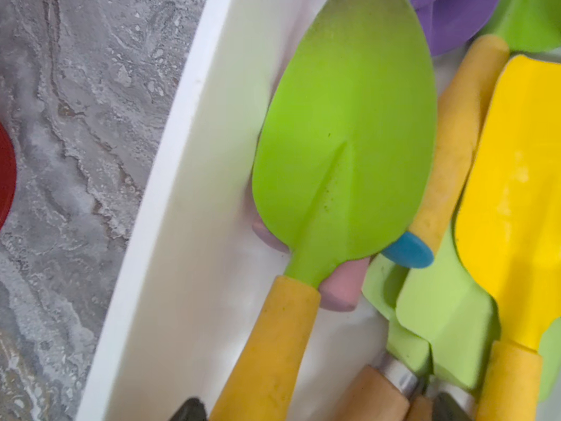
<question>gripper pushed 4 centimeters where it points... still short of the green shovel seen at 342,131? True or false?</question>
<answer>True</answer>
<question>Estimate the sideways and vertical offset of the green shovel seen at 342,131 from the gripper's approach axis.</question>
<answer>Right: 0.8 centimeters, up: 5.6 centimeters</answer>
